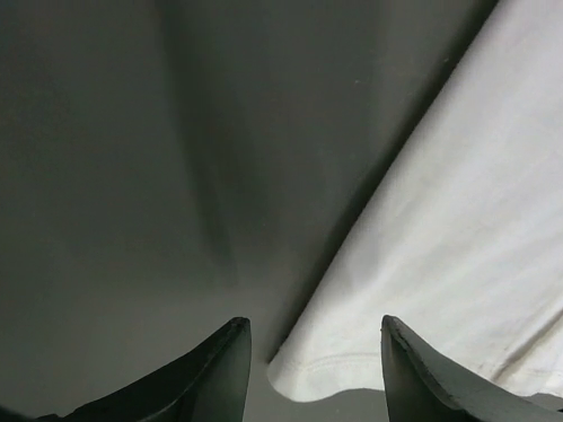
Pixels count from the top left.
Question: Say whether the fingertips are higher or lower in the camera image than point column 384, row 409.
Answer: higher

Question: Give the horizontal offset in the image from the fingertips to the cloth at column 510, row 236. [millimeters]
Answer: 80mm right

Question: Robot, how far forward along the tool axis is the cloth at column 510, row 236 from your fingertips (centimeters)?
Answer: 4.6cm

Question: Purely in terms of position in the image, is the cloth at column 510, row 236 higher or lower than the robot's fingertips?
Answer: higher

